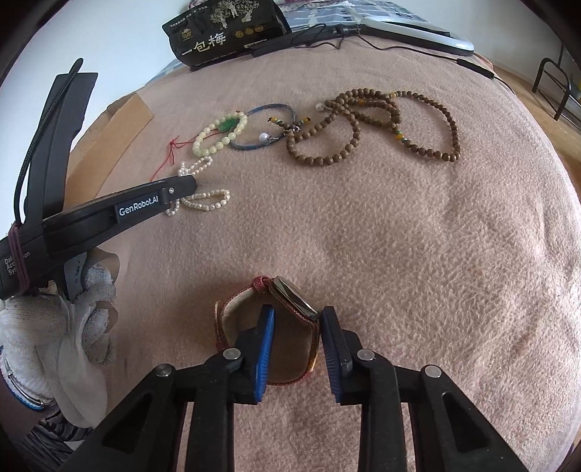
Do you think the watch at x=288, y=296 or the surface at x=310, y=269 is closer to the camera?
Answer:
the watch at x=288, y=296
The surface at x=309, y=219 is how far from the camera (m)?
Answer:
0.147 m
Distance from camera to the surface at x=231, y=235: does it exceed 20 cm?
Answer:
no
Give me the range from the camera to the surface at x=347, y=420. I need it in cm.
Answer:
9.1 cm
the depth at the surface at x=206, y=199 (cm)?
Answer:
17.7 cm
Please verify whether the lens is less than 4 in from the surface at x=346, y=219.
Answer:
no
